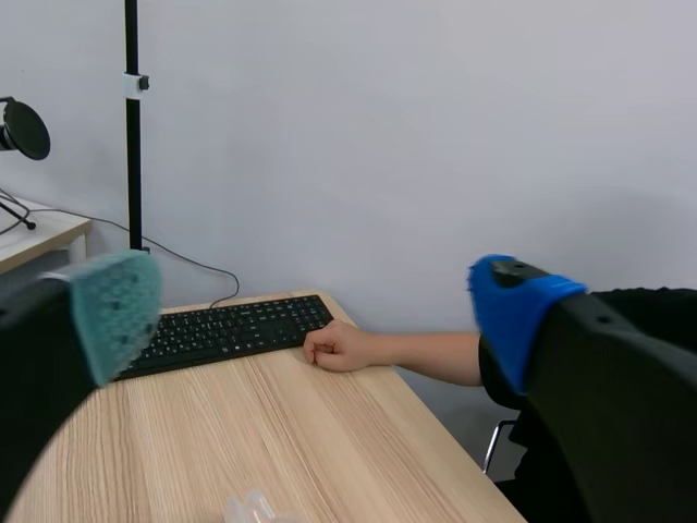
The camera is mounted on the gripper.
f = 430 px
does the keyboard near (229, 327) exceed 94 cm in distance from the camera no
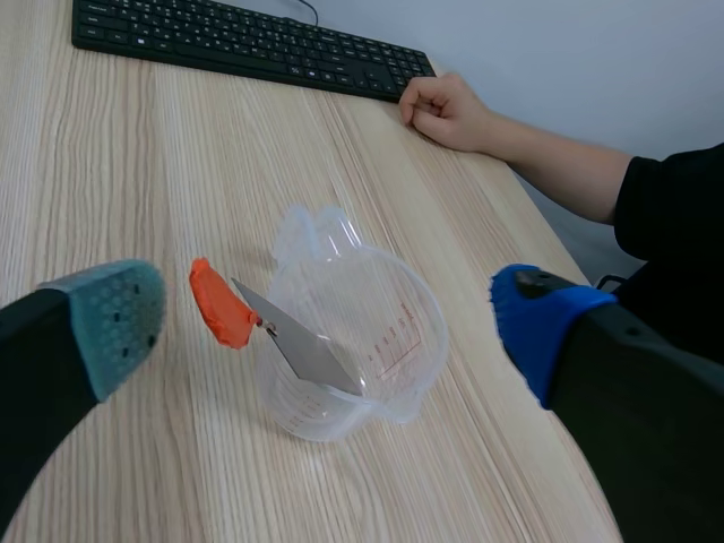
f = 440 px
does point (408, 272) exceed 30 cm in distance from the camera no
